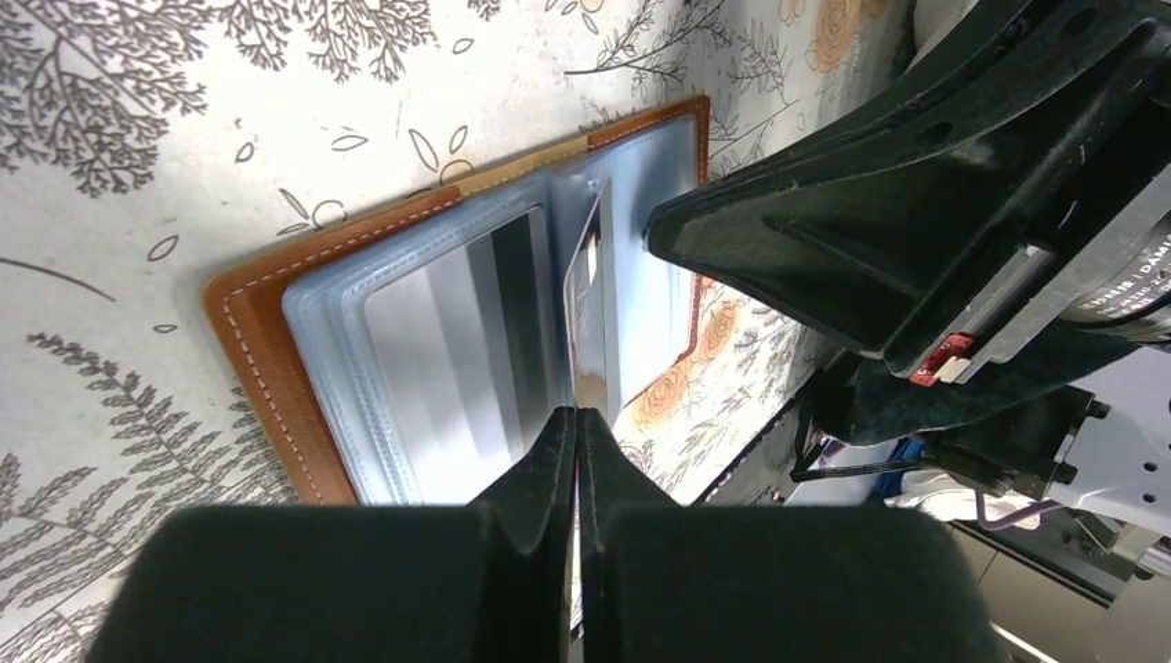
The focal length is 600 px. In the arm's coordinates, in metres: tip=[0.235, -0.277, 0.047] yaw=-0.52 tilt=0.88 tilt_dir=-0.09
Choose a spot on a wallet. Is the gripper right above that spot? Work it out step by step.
Wallet: at (481, 307)
Spot straight below the gripper: (506, 370)
Offset right in the image ≈ -0.007 m
Offset up in the image ≈ 0.022 m
Image right, in the arm's axes = (cos(yaw), sin(yaw)) = (cos(-0.52), sin(-0.52)) = (0.868, -0.497)
Image up, in the arm's axes = (-sin(yaw), cos(yaw)) = (0.497, 0.868)
Move = offset right * image right + offset up * image up = -0.007 * (0.868, -0.497) + 0.022 * (0.497, 0.868) = (0.005, 0.023) m
Goal = tip + move = (0.235, -0.277) + (0.005, 0.023) = (0.240, -0.254) m
Distance to move = sqrt(0.005^2 + 0.023^2) = 0.024 m
Lined up (within 0.02 m)? 0.024 >= 0.02, so no
